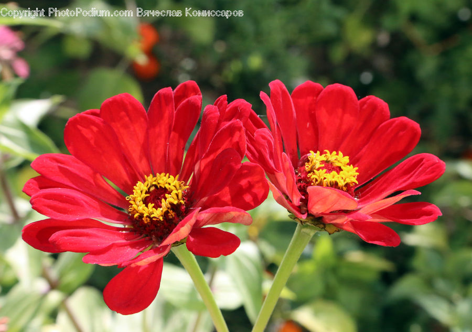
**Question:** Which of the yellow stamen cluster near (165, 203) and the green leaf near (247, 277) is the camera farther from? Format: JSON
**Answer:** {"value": "green leaf"}

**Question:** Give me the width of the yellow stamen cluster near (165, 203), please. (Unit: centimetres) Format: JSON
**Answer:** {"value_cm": 2.3}

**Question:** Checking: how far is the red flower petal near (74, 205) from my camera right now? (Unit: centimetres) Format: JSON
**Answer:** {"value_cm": 22.0}

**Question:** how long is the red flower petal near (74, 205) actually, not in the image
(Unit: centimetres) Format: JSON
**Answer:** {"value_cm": 3.1}

